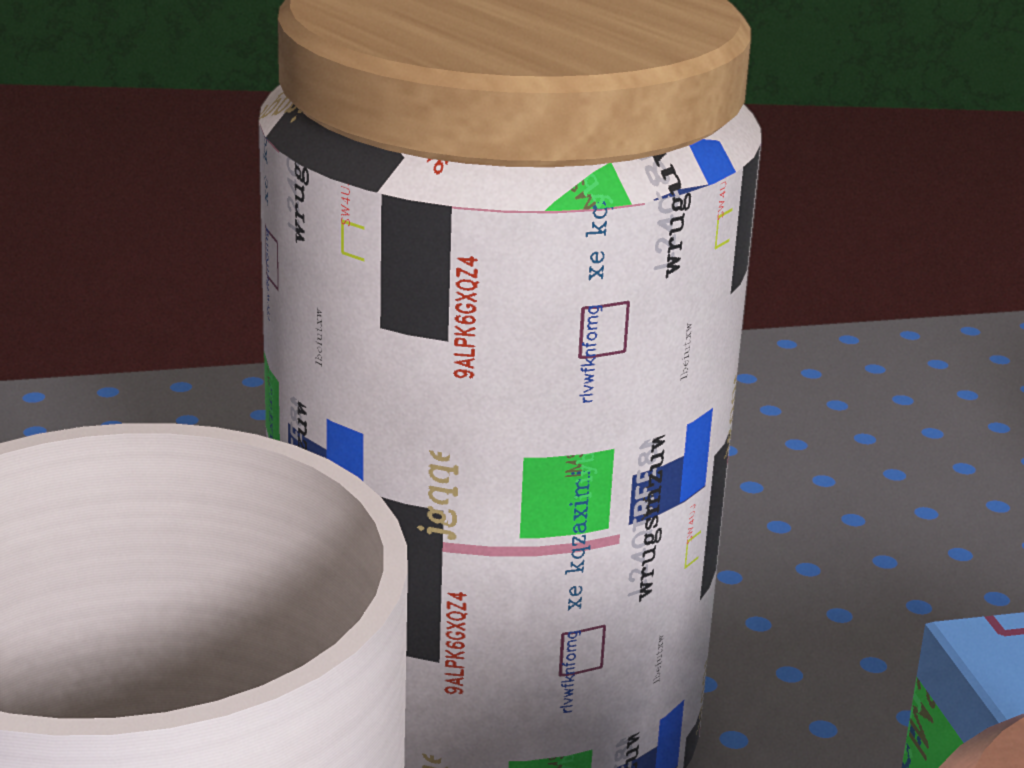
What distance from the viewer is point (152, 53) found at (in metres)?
2.84

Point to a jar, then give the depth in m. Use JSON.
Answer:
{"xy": [521, 344], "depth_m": 0.309}

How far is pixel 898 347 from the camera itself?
0.57 m

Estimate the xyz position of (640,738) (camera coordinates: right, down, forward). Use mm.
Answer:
(24, 66, 357)

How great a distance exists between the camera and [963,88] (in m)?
2.91

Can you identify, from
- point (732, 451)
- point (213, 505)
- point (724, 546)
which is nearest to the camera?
point (213, 505)

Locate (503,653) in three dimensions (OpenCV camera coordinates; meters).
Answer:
(-0.001, 0.047, 0.336)

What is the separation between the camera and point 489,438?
1.038 ft

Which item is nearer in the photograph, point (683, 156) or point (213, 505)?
point (213, 505)

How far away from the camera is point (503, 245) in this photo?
11.83 inches

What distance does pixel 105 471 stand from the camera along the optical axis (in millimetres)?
270

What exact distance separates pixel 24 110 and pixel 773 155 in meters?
1.08

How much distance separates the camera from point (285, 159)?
316 mm

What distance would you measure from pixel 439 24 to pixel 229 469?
0.296 feet

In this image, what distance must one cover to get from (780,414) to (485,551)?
0.22 meters

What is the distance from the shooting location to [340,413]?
325 millimetres

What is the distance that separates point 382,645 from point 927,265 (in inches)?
87.36

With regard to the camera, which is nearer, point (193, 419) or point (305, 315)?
point (305, 315)
